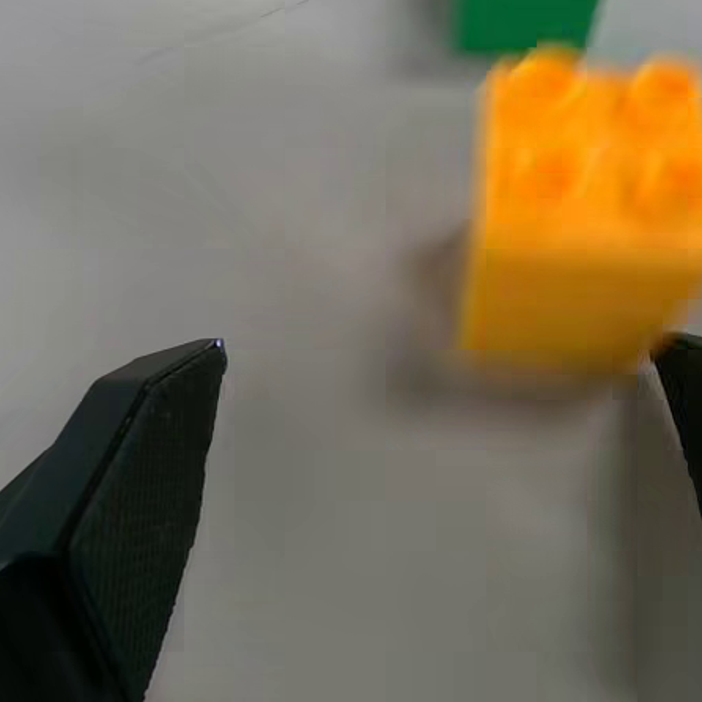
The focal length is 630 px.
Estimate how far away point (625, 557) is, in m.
0.092
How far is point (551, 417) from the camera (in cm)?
10.3
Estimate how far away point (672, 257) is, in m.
0.079
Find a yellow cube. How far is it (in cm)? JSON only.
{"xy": [600, 230], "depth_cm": 8.1}
